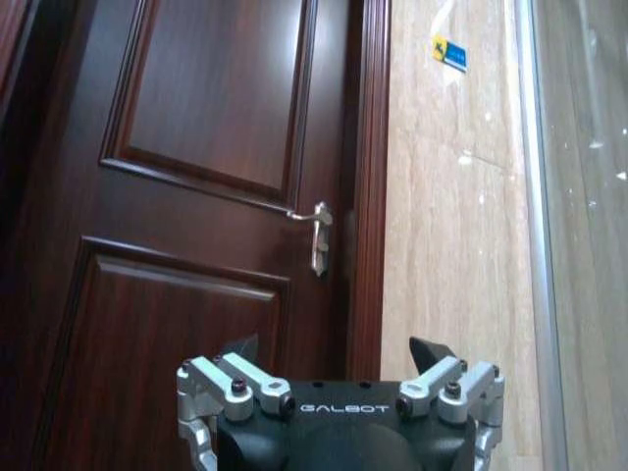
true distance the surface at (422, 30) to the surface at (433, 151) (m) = 0.295
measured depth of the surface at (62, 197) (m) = 0.648
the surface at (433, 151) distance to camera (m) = 0.883
